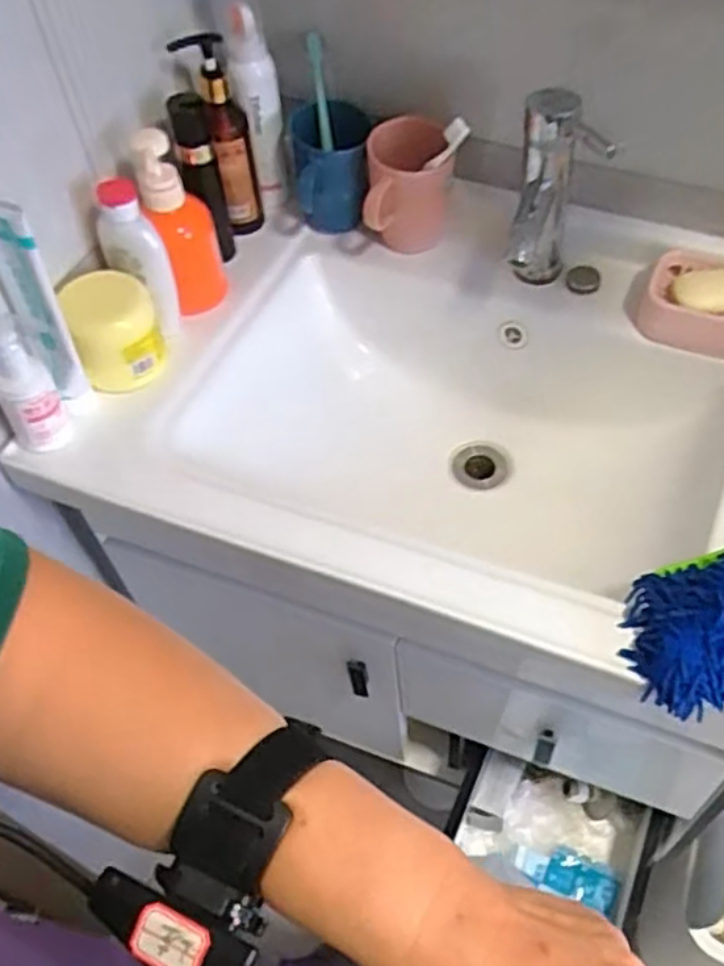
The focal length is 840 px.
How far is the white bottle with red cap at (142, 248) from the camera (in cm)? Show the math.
Opposite edges: (98, 181), (174, 336)
Actual span ≈ 15.4 cm
Span in the image = sqrt((174 - 98)^2 + (336 - 181)^2) = 173 px
Distance = focal length * actual span / span in the image = 840 * 15.4 / 173 = 74.8 cm
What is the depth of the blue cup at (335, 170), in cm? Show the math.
Opposite edges: (331, 99), (321, 233)
Actual span ≈ 13.5 cm
Span in the image = sqrt((331 - 321)^2 + (233 - 99)^2) = 134 px
Distance = focal length * actual span / span in the image = 840 * 13.5 / 134 = 84.6 cm
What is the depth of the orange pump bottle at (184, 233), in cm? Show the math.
Opposite edges: (146, 128), (211, 311)
Actual span ≈ 17.6 cm
Span in the image = sqrt((211 - 146)^2 + (311 - 128)^2) = 194 px
Distance = focal length * actual span / span in the image = 840 * 17.6 / 194 = 76.2 cm
